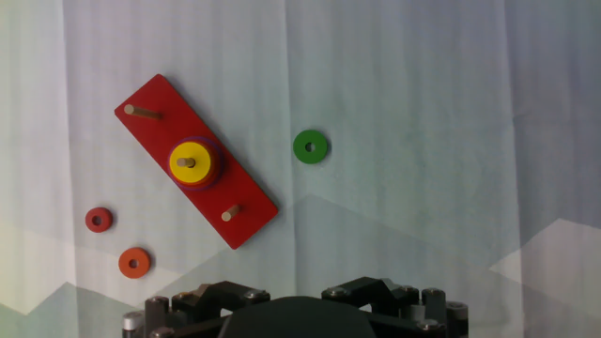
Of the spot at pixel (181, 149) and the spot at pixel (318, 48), the spot at pixel (318, 48) is lower.
